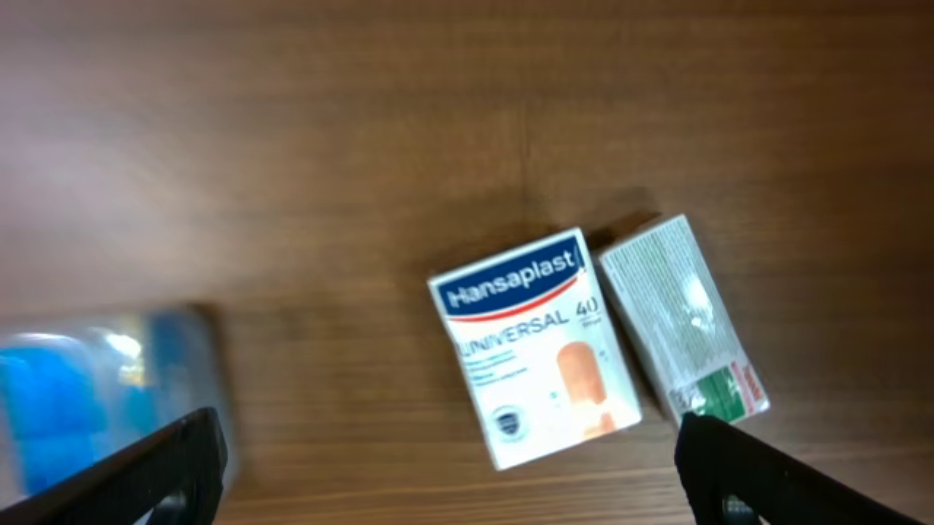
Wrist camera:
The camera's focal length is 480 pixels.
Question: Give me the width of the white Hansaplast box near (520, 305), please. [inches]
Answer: 3.0

